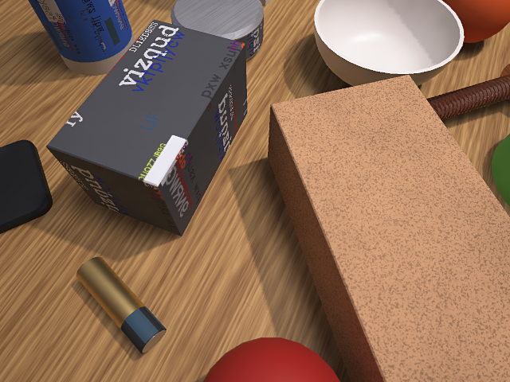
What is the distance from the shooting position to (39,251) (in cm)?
24.0

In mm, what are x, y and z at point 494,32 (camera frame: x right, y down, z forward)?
(215, -142, 314)

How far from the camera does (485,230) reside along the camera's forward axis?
0.183 meters

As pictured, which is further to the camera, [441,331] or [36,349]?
[36,349]

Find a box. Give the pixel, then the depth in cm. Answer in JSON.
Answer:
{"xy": [158, 125], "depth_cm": 20.3}

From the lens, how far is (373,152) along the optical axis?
0.207 m

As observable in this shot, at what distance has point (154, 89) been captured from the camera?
0.217 meters

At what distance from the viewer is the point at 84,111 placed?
20.9 centimetres

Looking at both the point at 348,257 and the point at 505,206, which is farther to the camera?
the point at 505,206

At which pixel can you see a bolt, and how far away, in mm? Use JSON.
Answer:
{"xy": [472, 96], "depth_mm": 275}

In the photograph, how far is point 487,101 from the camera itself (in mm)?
278

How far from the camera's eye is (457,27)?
11.33 inches

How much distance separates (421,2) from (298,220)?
239 millimetres

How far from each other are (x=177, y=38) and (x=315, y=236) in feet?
0.536

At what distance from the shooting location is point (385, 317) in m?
0.161

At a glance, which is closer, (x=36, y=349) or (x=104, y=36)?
(x=36, y=349)

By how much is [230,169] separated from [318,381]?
0.540ft

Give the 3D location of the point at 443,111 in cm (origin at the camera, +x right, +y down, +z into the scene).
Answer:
(14.6, -6.2, 27.1)

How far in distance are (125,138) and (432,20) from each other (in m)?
0.286
